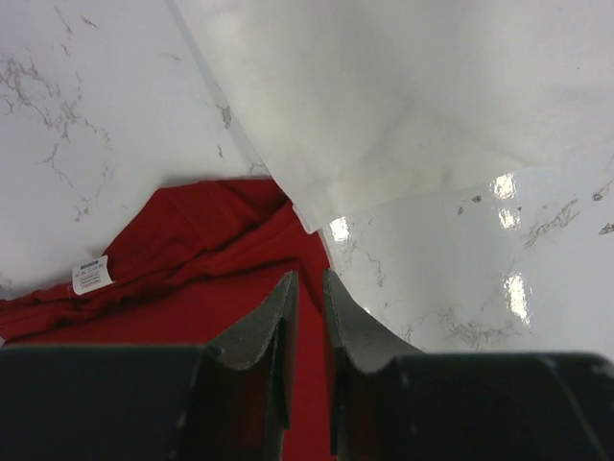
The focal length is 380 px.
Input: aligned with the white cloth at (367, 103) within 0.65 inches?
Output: nope
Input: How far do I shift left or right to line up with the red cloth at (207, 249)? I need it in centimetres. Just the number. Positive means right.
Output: -6.6
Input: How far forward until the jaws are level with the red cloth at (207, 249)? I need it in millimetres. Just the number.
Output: 66
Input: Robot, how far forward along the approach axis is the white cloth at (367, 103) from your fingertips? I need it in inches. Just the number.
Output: 4.1
